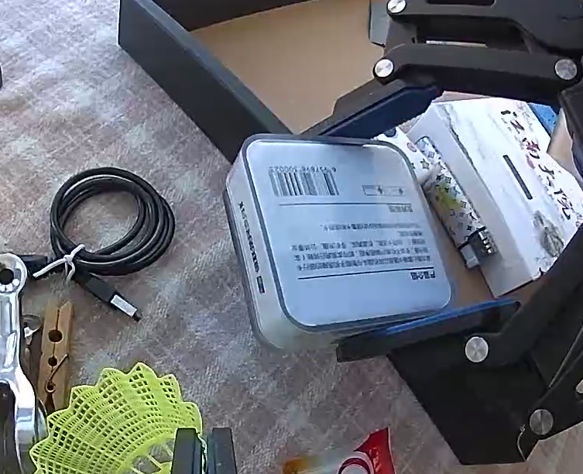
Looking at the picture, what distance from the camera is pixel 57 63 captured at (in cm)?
25.2

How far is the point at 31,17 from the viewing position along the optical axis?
266 millimetres

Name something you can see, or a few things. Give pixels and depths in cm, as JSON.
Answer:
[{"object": "shuttlecock", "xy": [105, 451], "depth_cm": 10.4}, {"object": "white box", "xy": [508, 187], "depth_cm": 26.9}]

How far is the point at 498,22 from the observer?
0.12 meters

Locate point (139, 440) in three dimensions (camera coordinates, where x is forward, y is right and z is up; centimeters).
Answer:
(10.9, -3.8, -5.2)

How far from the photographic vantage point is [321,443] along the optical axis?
0.20 meters

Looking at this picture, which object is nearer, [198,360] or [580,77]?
[580,77]

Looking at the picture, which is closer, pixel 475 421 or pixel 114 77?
pixel 475 421

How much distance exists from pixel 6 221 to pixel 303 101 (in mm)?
187

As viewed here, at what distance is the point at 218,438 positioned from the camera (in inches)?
4.20

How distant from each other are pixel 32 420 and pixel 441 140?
25.7cm

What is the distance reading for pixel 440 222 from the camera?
28.4cm

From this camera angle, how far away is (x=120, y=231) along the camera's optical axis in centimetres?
21.6

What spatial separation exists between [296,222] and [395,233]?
0.04m

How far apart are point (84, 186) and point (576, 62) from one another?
20.7 cm

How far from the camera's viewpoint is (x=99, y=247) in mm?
209

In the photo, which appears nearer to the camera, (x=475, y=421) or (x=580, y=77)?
(x=580, y=77)

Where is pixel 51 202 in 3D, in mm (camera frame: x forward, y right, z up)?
(212, -116, 20)
